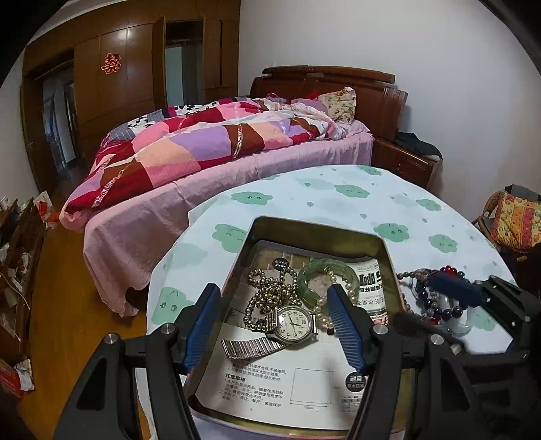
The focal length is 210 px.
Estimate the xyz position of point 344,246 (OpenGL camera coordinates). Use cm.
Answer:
(8.2, -1.5, -22.8)

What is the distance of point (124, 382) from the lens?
4.7 cm

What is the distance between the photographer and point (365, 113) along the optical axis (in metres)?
1.425

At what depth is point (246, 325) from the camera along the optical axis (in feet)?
0.546

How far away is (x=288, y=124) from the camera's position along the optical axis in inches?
43.39

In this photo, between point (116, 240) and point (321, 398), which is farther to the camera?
point (116, 240)

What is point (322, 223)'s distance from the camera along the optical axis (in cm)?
29.4

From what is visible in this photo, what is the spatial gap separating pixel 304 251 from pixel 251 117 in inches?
42.35

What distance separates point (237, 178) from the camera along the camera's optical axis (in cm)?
81.8

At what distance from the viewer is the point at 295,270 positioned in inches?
8.80

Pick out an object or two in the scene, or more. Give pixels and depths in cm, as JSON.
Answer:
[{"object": "wristwatch", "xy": [296, 323], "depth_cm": 16.2}, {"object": "desk", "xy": [405, 203], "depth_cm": 34.1}]

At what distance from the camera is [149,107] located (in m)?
2.155

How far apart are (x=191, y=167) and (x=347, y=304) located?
776 millimetres

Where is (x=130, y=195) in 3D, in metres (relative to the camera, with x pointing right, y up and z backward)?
(-0.500, 0.131, -0.598)

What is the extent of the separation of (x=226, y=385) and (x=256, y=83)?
3050 mm

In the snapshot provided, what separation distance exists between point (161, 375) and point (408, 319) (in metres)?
0.123

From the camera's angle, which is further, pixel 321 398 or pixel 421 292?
pixel 421 292

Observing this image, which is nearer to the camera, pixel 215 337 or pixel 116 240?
pixel 215 337
